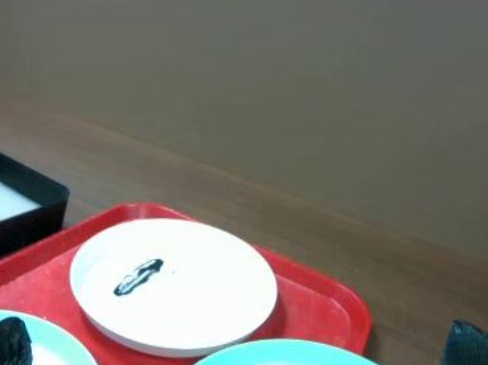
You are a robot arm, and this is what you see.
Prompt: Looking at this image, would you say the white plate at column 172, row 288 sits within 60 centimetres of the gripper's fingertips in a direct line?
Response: yes

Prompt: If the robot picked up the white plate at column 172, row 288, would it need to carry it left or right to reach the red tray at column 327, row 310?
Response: right

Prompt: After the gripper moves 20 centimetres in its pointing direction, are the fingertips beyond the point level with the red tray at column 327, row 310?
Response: no

